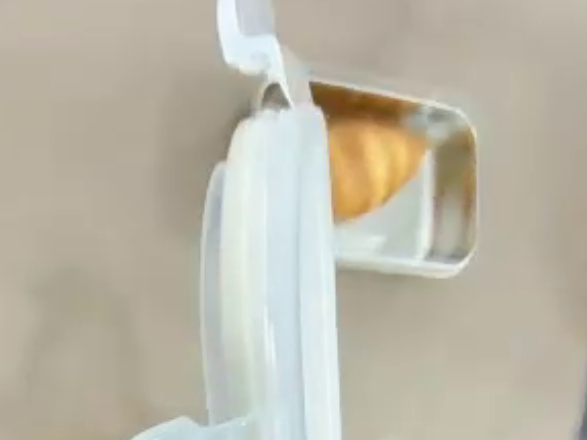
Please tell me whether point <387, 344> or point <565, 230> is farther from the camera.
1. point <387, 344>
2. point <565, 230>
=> 2
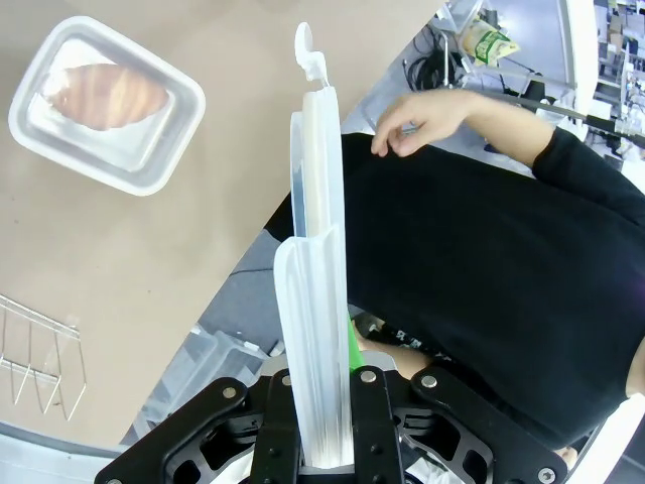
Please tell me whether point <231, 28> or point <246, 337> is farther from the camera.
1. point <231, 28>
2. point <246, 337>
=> 2
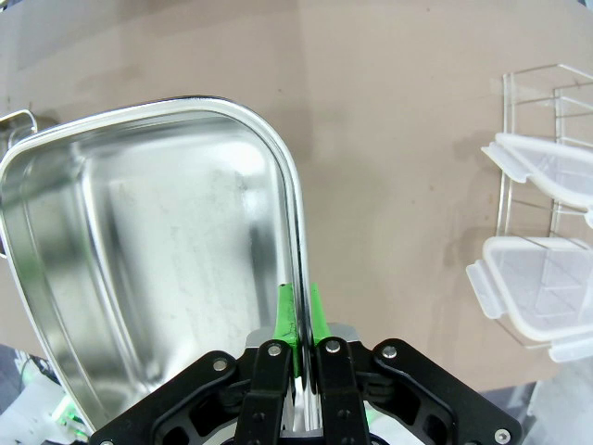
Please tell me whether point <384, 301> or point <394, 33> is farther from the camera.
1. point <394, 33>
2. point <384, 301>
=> 2
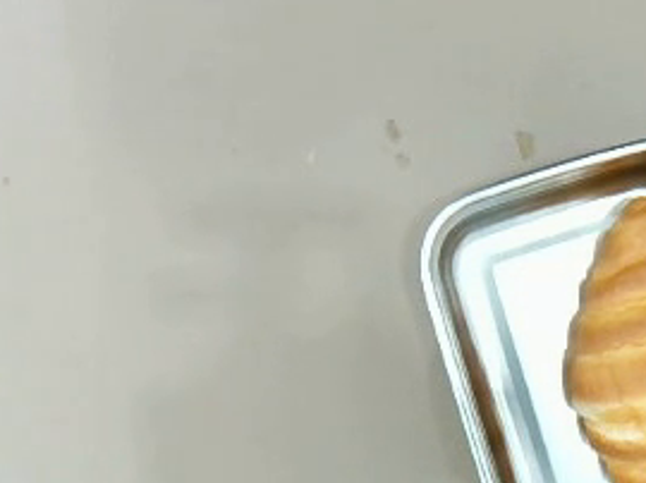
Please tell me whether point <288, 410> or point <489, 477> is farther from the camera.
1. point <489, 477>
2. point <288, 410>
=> 2
